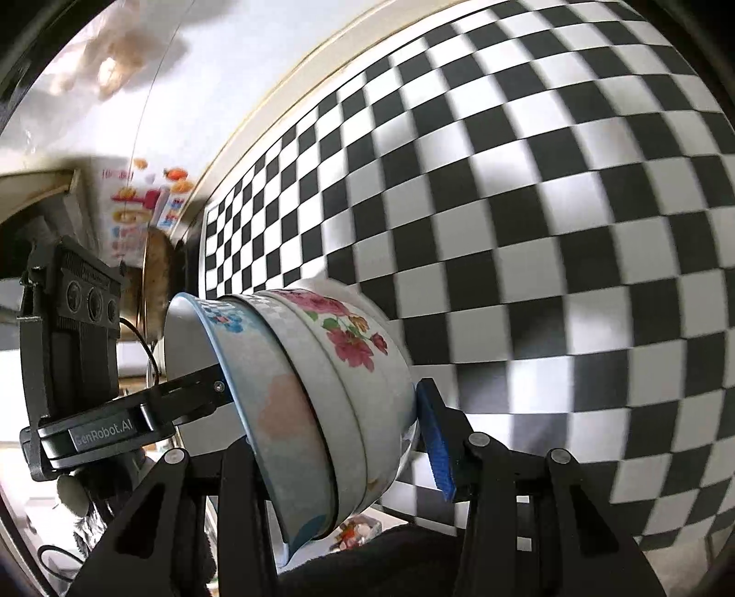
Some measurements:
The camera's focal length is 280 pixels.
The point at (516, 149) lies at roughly 0.156 m from the camera.
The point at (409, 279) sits 0.221 m from the camera.
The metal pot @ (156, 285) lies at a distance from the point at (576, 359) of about 0.618 m.
